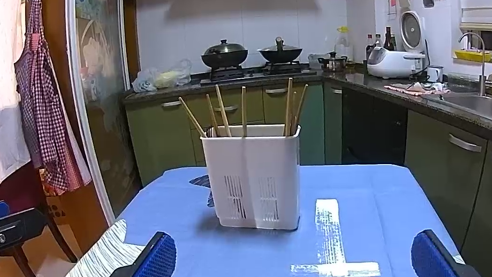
Question: check: width of the white utensil holder at (254,173) < 7cm? True or false?
Answer: False.

Question: What's the spatial distance between the wooden chopstick at (227,126) and the striped cloth at (43,120) (cm)? Round it.
Answer: About 106cm.

Question: Would you say the striped cloth at (43,120) or the wooden chopstick at (227,126) is farther from the camera?
Answer: The striped cloth.

Question: Give the depth of the white utensil holder at (254,173) relative to the camera. I need it in cm. Round it.
Answer: About 42cm.

